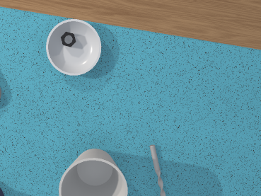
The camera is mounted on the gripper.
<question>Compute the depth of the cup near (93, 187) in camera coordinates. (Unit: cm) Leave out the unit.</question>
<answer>50</answer>
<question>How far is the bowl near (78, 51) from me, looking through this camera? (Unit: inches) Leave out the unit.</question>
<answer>19</answer>
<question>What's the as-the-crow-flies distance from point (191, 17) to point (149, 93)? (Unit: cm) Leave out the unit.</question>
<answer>79</answer>
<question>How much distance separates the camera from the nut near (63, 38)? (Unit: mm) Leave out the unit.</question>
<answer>474</answer>
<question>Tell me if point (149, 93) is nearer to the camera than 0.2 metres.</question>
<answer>Nope</answer>
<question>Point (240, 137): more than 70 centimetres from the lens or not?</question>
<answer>Nope</answer>
